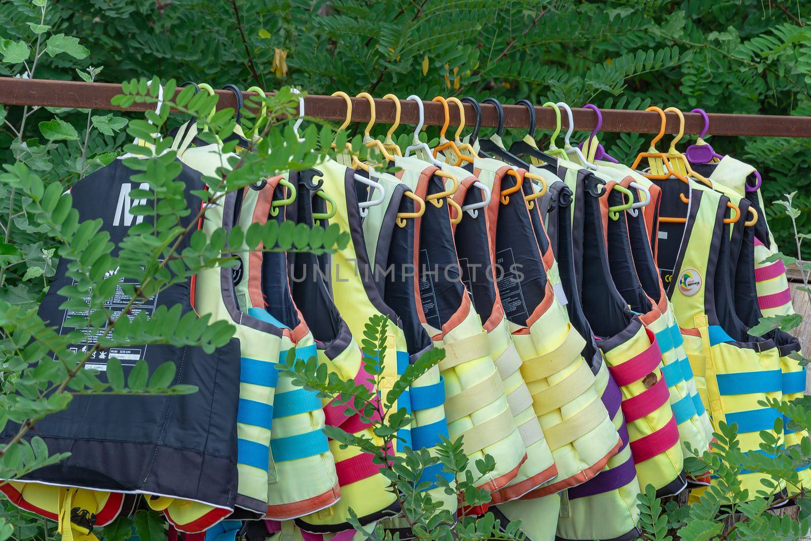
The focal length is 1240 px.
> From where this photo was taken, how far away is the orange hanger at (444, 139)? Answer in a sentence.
The orange hanger at (444, 139) has a depth from the camera of 1.70 m.
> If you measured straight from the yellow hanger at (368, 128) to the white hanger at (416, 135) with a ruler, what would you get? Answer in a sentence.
A string stretched from the yellow hanger at (368, 128) to the white hanger at (416, 135) would measure 0.07 m.
